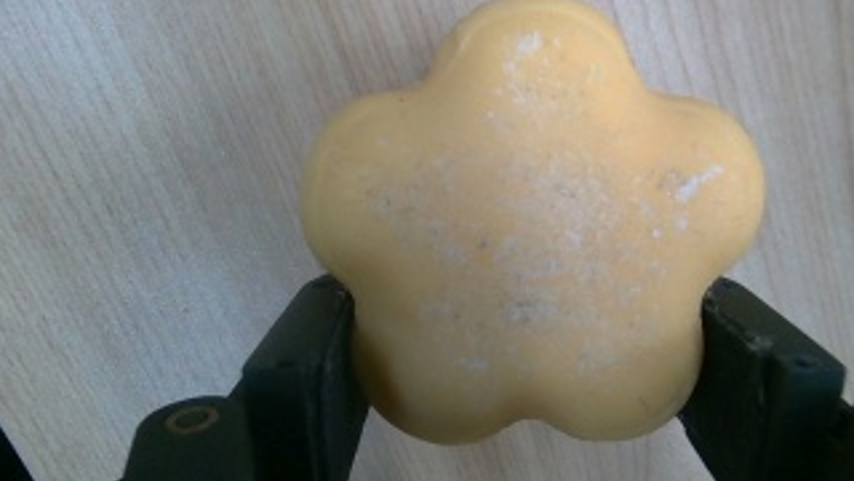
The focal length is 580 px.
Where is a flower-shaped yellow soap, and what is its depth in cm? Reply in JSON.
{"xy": [535, 193], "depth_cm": 6.7}
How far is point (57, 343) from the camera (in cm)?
11.3
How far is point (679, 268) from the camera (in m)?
0.07
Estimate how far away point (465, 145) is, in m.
0.07
